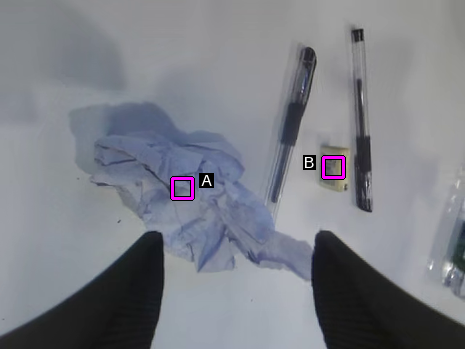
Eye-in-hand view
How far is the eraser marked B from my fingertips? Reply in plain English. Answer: Looks like 16.6 cm.
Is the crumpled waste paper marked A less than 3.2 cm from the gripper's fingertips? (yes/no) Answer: No
